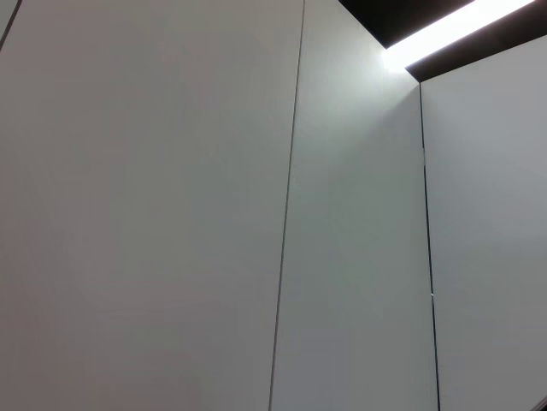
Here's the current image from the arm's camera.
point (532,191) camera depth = 91.4 cm
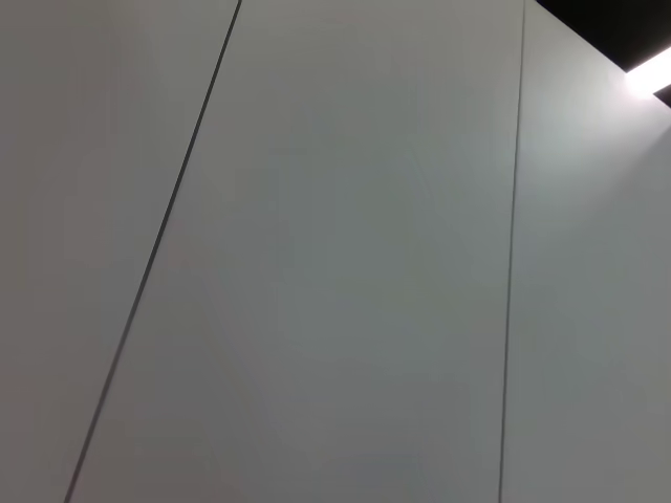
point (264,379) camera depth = 56.2 cm
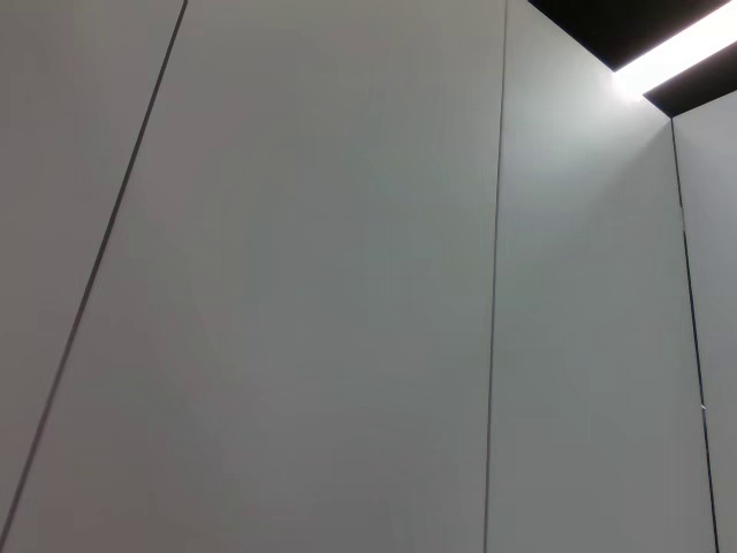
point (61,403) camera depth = 48.5 cm
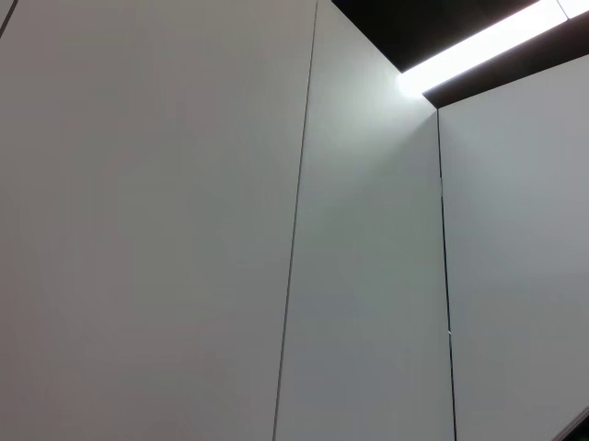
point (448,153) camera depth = 114.5 cm
